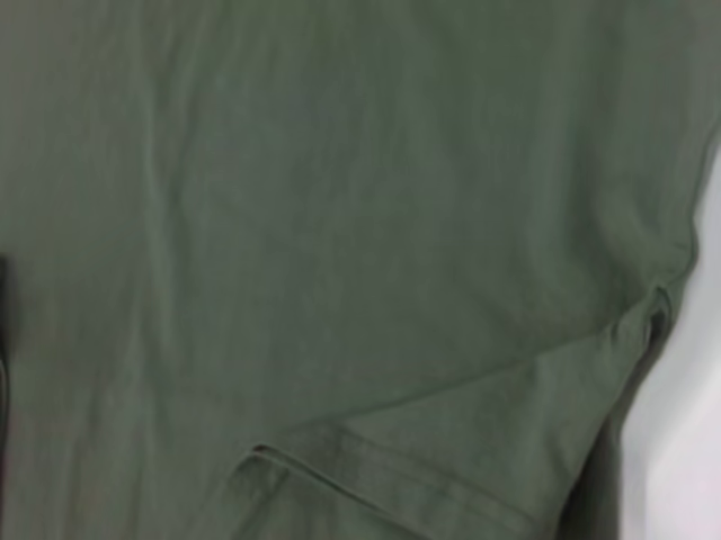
Prompt: Locate the sleeve hem and estimate the distance from the camera (centimetres).
Response: (339, 451), 26.6 cm

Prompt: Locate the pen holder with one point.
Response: I can't see the pen holder here.

Prompt: Where in the image can you see the shirt?
Response: (339, 225)

